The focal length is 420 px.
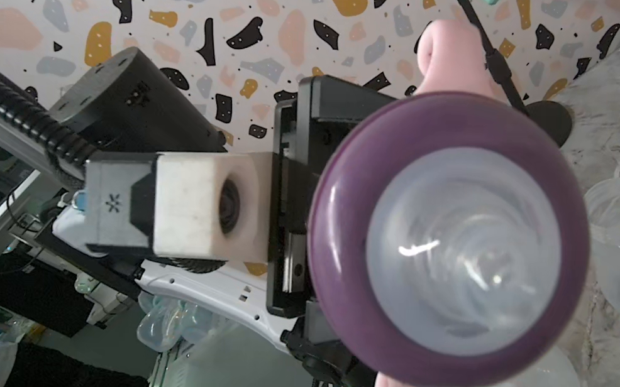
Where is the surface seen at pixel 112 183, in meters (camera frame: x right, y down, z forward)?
(-0.059, -0.003, 0.147)

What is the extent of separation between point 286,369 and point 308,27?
0.488 m

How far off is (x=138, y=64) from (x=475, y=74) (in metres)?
0.164

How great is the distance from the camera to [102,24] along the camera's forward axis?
64.1 centimetres

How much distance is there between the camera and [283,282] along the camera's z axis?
21.1 centimetres

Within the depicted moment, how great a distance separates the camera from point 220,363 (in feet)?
2.709

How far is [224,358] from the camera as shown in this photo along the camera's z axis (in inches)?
32.48

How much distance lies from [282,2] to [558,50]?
451 millimetres

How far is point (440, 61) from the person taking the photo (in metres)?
0.124

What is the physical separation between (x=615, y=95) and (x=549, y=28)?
6.40 inches

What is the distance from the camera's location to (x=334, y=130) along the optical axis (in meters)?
0.201

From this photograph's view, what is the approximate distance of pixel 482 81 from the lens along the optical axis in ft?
0.387

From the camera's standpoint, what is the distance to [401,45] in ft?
2.128

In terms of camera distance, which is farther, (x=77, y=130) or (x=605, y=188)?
(x=605, y=188)

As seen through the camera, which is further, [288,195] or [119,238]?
[288,195]

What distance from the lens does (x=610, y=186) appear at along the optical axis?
12.18 inches

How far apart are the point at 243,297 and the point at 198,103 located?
339mm

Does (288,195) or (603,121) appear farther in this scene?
(603,121)

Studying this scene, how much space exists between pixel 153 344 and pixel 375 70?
2.228 ft

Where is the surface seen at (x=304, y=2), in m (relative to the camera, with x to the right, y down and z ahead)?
(-0.001, -0.256, 0.623)

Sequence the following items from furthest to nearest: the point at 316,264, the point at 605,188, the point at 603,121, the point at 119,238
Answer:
the point at 603,121 → the point at 605,188 → the point at 119,238 → the point at 316,264

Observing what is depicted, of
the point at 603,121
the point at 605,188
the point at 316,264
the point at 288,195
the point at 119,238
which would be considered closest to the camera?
the point at 316,264

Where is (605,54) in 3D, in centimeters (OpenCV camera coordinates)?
(51.2, -22.5, 64.3)
